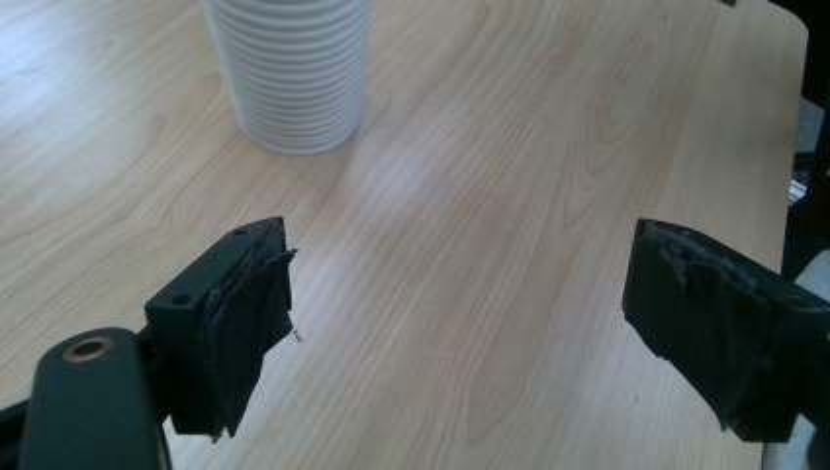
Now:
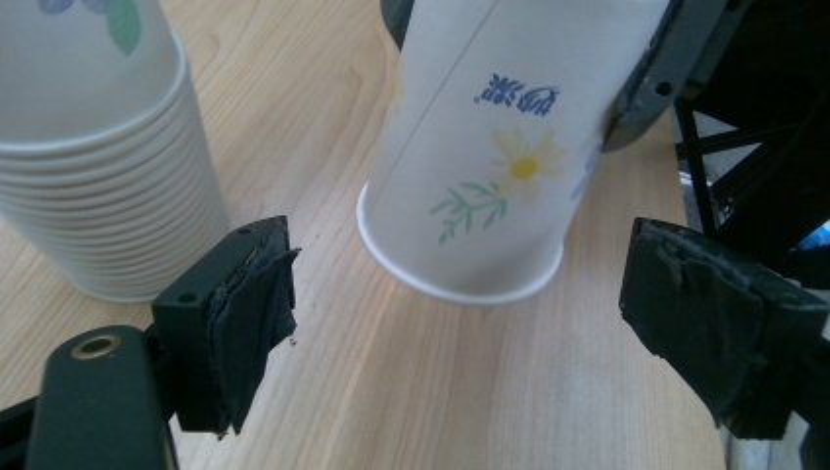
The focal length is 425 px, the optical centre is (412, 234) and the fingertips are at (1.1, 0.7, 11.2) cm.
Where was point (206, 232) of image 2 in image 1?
[350, 105]
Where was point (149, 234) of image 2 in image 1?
[312, 90]
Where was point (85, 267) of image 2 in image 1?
[255, 106]
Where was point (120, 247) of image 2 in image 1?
[286, 96]
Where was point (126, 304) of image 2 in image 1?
[279, 153]
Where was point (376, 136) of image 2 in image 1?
[495, 62]
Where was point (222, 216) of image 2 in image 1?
[361, 98]
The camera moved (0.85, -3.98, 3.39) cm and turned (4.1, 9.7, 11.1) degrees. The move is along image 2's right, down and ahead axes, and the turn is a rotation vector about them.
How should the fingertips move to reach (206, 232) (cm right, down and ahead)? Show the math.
Match in image 1: (350, 105)
Lens distortion: small
With the camera's turn undone = (350, 105) rotated by (-4.1, -9.7, -11.1) degrees = (254, 154)
Shift in y = 154 − 232 = -78 px
Pixels from centre = 154 − 234 = -80 px
Depth = (focal length × move down − pixels from centre × move ahead) / shift = (425 × (-3.98) − (-80) × 3.39) / (-78) = (-1691.5 − (-271.2)) / (-78) = -1420.3 / (-78) = 18.2 cm
Right of the camera = (x − centre x) × depth / focal length = (206 − 412) × 18.2 / 425 = -8.8 cm
Down from the camera = (y − centre y) × depth / focal length = (232 − 234) × 18.2 / 425 = -0.1 cm
From the fingertips = (right, down, depth) − fingertips = (-8.8, -0.1, 18.2) − (1.1, 0.7, 11.2) = (-9.9, -0.8, 7.0) cm
Is that point where the fingertips would close? no
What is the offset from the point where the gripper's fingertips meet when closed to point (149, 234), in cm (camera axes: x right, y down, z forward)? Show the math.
Match in image 1: (312, 90)
Lens distortion: small
With the camera's turn undone = (312, 90) rotated by (-4.1, -9.7, -11.1) degrees = (211, 145)
Shift in y = 145 − 234 = -89 px
Pixels from centre = 145 − 234 = -89 px
Depth = (focal length × move down − pixels from centre × move ahead) / shift = (425 × (-3.98) − (-89) × 3.39) / (-89) = (-1691.5 − (-301.71)) / (-89) = -1389.79 / (-89) = 15.6 cm
Right of the camera = (x − centre x) × depth / focal length = (149 − 412) × 15.6 / 425 = -9.7 cm
Down from the camera = (y − centre y) × depth / focal length = (234 − 234) × 15.6 / 425 = 0.0 cm
From the fingertips = (right, down, depth) − fingertips = (-9.7, 0.0, 15.6) − (1.1, 0.7, 11.2) = (-10.8, -0.7, 4.4) cm
Is that point where the fingertips would close? no
